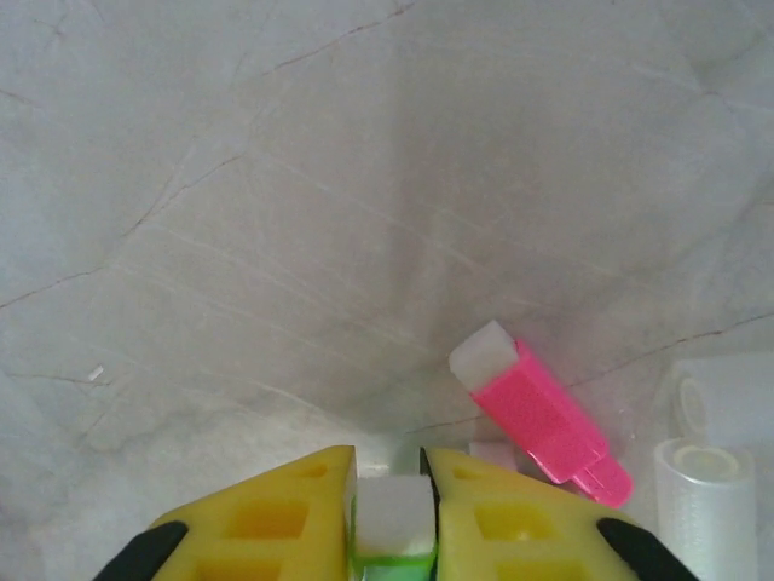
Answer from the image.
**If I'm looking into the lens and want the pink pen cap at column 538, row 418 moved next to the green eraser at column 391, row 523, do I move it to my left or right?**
Right.

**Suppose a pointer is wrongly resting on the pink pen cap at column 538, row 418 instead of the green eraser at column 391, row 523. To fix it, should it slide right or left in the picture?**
Left.

